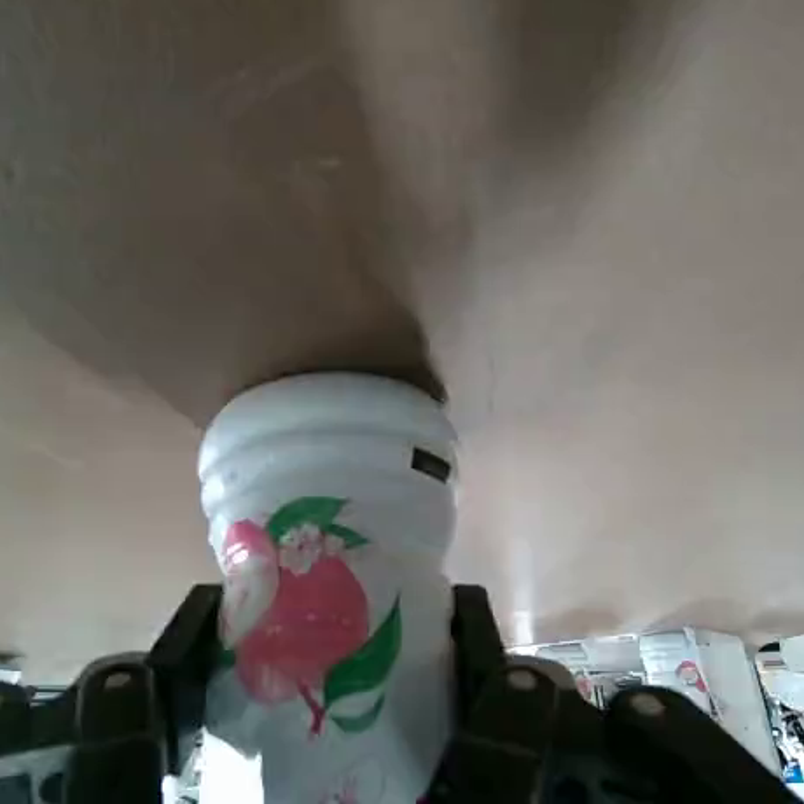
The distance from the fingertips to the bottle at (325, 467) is 4.2 centimeters.
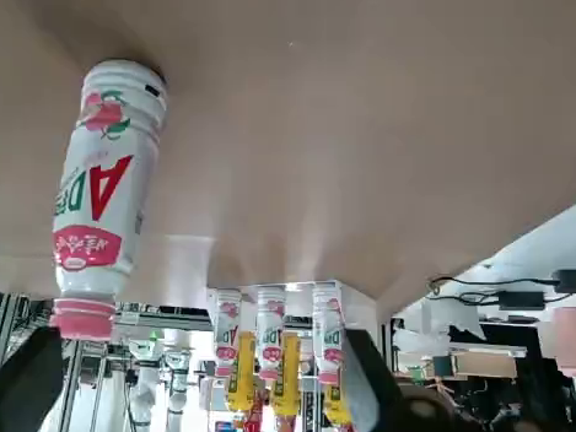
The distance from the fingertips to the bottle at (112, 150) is 20.2 centimeters.
